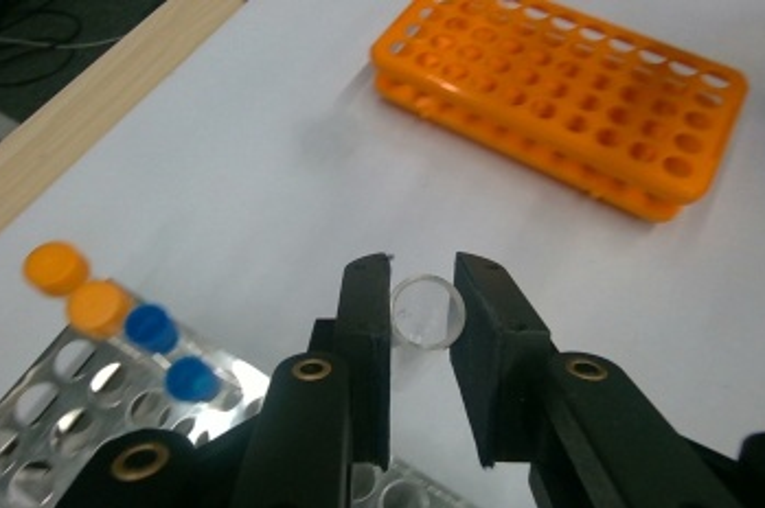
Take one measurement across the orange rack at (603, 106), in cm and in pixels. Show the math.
Physical size: about 24.1 cm
Opposite edges: (386, 30), (721, 156)
Apparent size = sqrt((721 - 386)^2 + (156 - 30)^2) = 358 px
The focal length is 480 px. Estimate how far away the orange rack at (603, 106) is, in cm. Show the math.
Depth = focal length * physical size / apparent size = 480 * 24.1 / 358 = 32.3 cm
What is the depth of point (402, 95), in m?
0.361
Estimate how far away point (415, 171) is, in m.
0.355
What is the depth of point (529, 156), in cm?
33.5
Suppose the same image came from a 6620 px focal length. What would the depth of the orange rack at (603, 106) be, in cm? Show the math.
Depth = focal length * physical size / apparent size = 6620 * 24.1 / 358 = 445.6 cm
